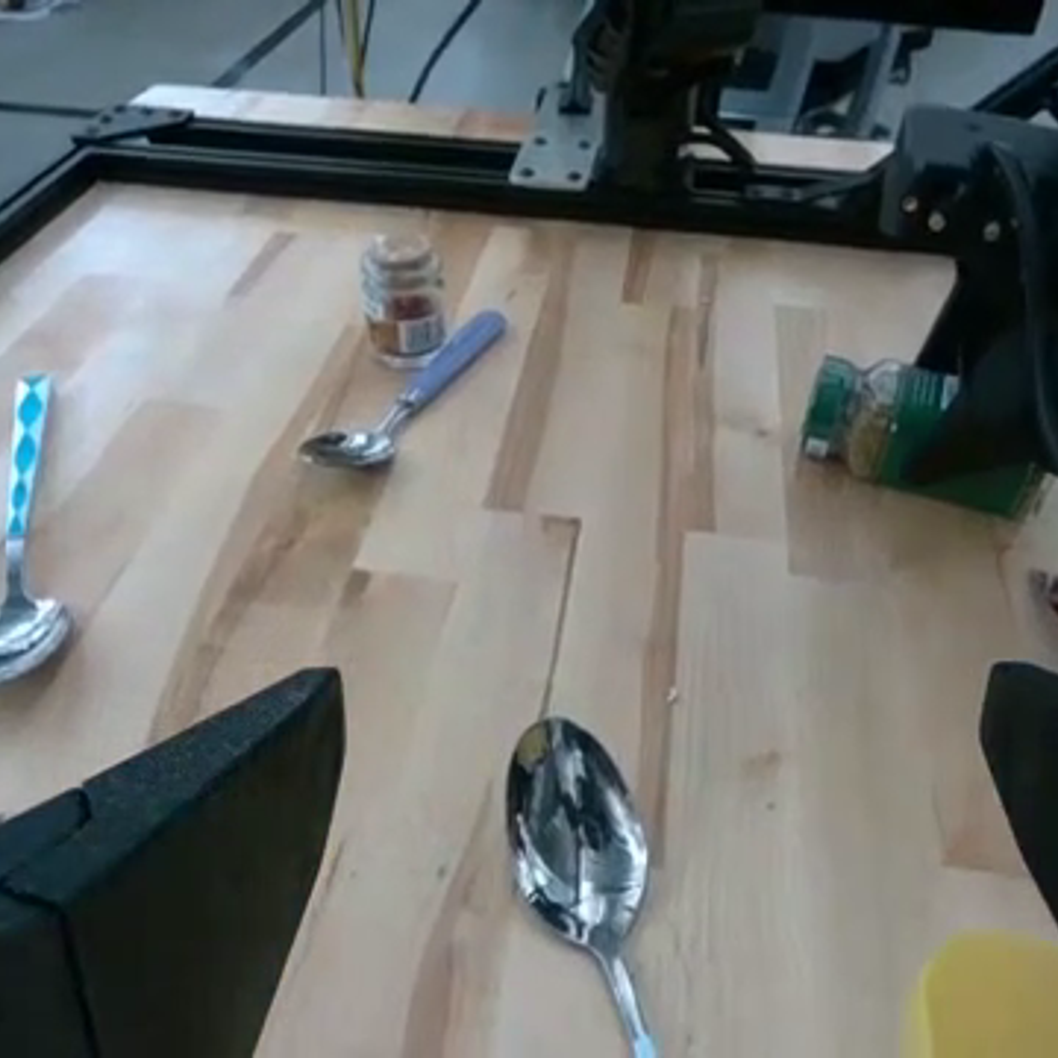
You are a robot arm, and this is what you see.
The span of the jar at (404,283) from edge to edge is 4cm.
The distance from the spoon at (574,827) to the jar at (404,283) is 29cm.
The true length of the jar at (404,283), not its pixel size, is 6cm.
